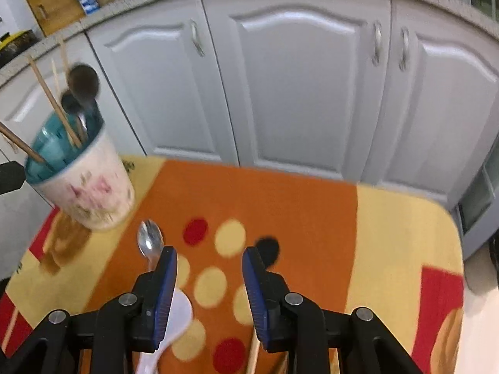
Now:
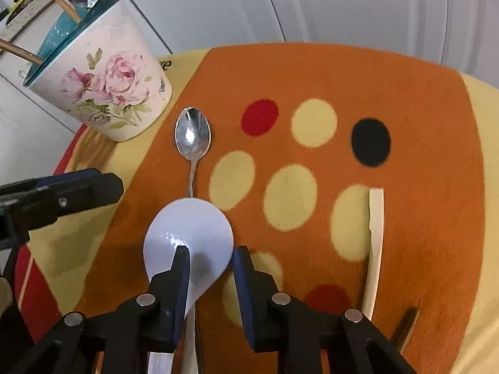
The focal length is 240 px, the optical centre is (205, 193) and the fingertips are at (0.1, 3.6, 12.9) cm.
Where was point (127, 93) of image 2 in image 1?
[105, 203]
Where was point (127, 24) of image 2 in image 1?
[109, 150]
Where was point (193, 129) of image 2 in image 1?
[150, 236]
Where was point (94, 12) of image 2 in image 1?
[87, 138]
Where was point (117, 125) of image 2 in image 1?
[94, 221]
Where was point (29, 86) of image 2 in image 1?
[32, 185]
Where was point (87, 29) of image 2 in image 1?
[83, 157]
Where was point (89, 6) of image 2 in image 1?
[81, 123]
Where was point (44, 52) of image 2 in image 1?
[43, 153]
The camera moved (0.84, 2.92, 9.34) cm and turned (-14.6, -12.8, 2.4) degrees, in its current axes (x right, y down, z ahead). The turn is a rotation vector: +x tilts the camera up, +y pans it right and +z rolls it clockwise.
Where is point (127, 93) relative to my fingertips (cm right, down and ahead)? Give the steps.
Same point in image 1: (105, 203)
Lens distortion: too large to triangulate
Depth ≈ 18.2 cm
Right of the camera ≈ -6.5 cm
Down from the camera ≈ -8.4 cm
Offset = (right, down, depth) - fingertips = (-6.5, -8.4, 18.2) - (0.1, 3.6, 12.9) = (-6.6, -12.0, 5.3) cm
If I closed now, would that point be between the fingertips? no
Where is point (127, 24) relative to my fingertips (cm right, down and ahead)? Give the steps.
Same point in image 1: (109, 150)
Lens distortion: too large to triangulate
Depth ≈ 15.1 cm
Right of the camera ≈ -6.3 cm
Down from the camera ≈ -13.6 cm
Offset = (right, down, depth) - fingertips = (-6.3, -13.6, 15.1) - (0.1, 3.6, 12.9) = (-6.4, -17.2, 2.2) cm
If I closed now, would that point be between the fingertips? no
